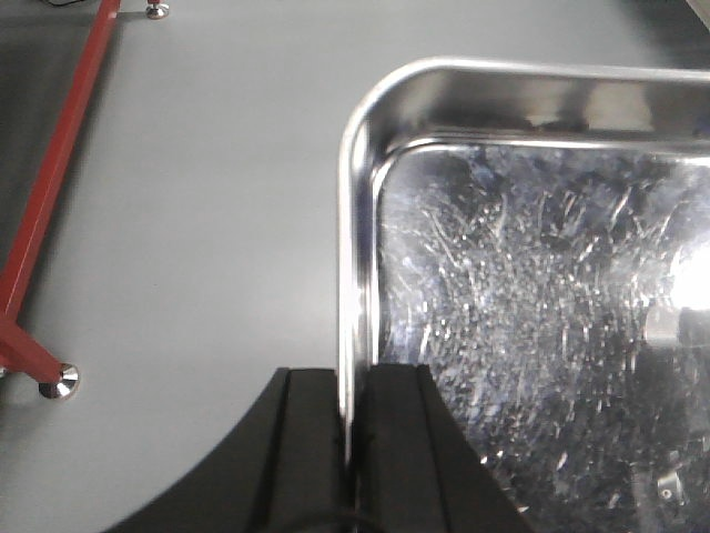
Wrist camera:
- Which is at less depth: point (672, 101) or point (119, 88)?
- Point (672, 101).
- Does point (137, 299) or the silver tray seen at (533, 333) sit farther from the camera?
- Point (137, 299).
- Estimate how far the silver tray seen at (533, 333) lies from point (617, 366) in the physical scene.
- 2.5 cm.
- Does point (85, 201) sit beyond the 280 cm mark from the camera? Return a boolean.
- False
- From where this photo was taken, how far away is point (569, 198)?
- 16.0 cm.
